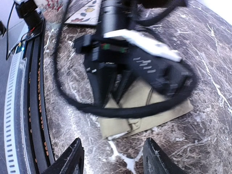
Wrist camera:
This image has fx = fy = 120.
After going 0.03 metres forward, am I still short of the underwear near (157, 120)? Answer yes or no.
yes
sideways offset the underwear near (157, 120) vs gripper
right 0.069 metres
